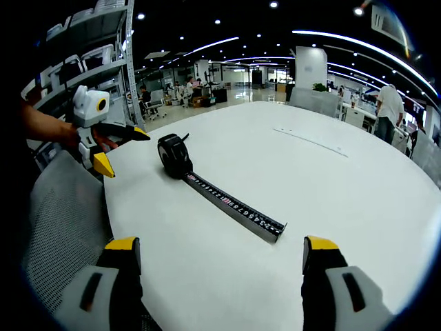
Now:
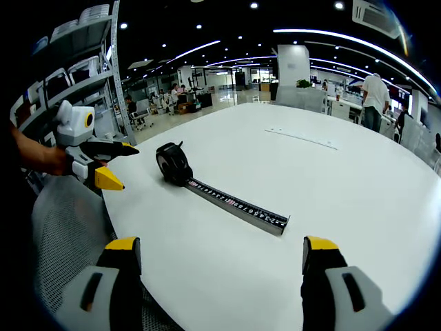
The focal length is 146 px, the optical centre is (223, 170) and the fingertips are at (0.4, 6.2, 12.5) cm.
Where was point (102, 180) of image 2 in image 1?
[98, 166]
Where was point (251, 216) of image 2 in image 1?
[246, 218]
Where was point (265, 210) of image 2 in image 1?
[261, 214]
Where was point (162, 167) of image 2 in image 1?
[163, 158]
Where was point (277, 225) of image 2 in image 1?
[272, 232]
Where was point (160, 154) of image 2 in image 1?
[161, 145]
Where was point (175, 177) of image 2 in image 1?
[173, 169]
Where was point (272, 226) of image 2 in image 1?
[266, 232]
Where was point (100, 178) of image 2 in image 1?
[97, 164]
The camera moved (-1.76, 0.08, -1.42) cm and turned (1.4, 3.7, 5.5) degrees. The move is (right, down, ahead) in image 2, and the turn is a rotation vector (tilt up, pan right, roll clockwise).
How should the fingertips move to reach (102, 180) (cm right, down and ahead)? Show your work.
In image 1: (98, 166)
Lens distortion: too large to triangulate
Depth ≈ 14.3 cm
Right of the camera ≈ -15.8 cm
Down from the camera ≈ 1.2 cm
From the fingertips = (right, down, depth) − fingertips = (-15.8, 1.2, 14.3) − (0.4, 6.2, 12.5) = (-16.2, -5.0, 1.8) cm
Between the fingers? no
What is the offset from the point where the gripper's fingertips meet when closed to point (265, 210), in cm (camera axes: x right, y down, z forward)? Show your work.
In image 1: (261, 214)
Lens distortion: small
Without the rotation = (261, 214) rotated by (-1.4, -3.7, -5.5) degrees = (255, 214)
Shift in x = 255 − 265 = -10 px
Pixels from centre = 255 − 223 = 32 px
Depth = (focal length × move right − pixels from centre × move ahead) ÷ shift = (146 × (-1.76) − 32 × (-1.42)) ÷ (-10) = (-256.96 − (-45.44)) ÷ (-10) = -211.52 ÷ (-10) = 21.2 cm
Right of the camera ≈ 6.5 cm
Down from the camera ≈ 6.1 cm
From the fingertips = (right, down, depth) − fingertips = (6.5, 6.1, 21.2) − (0.4, 6.2, 12.5) = (6.1, -0.1, 8.7) cm
Between the fingers? no
